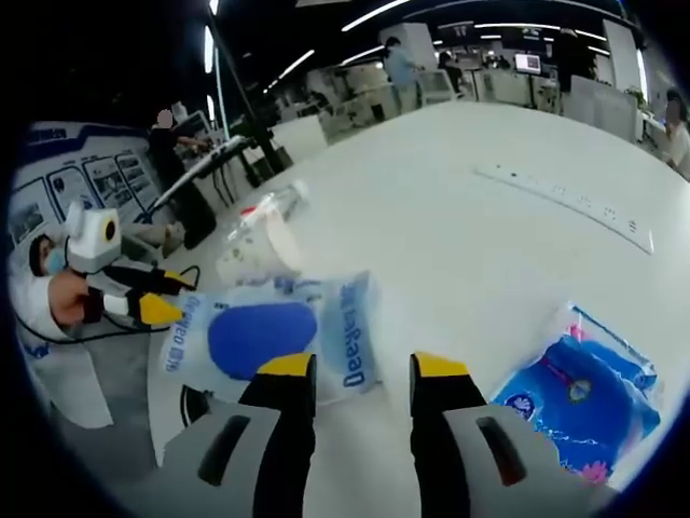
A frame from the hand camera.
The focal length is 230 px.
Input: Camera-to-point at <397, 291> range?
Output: 18.7 centimetres
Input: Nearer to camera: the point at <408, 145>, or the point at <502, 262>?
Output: the point at <502, 262>
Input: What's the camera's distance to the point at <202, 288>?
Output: 28.8 centimetres
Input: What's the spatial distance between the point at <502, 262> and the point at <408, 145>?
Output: 35.9 centimetres
